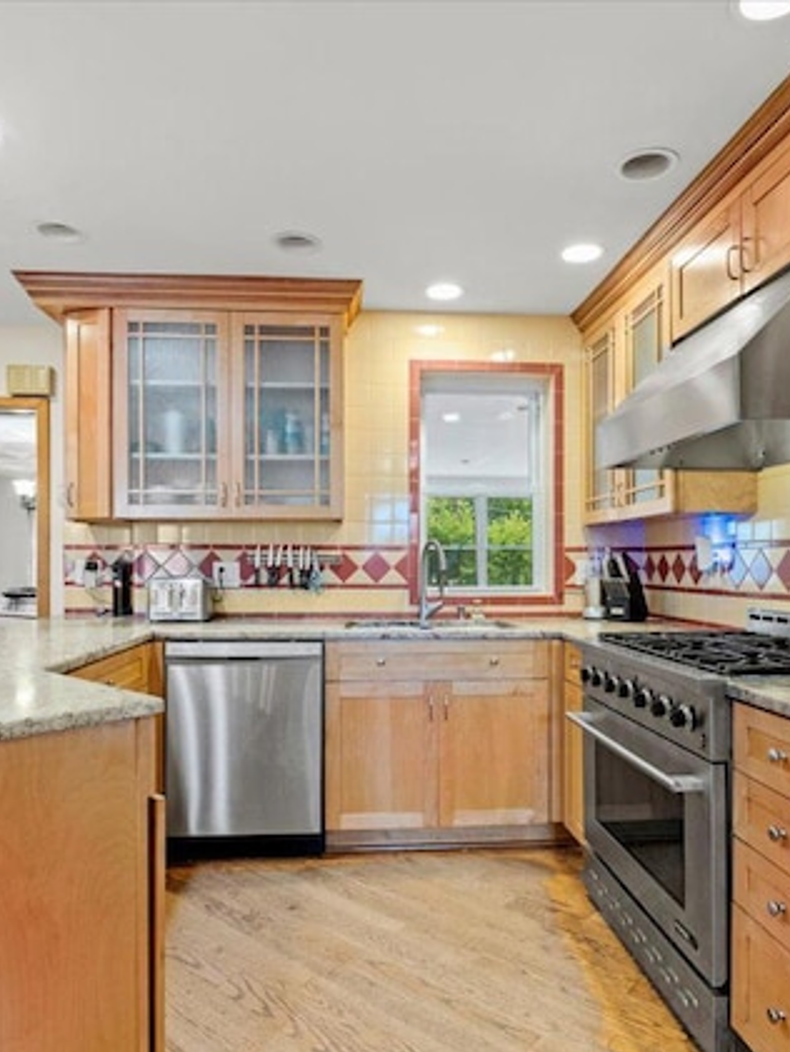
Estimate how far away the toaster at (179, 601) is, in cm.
342.0
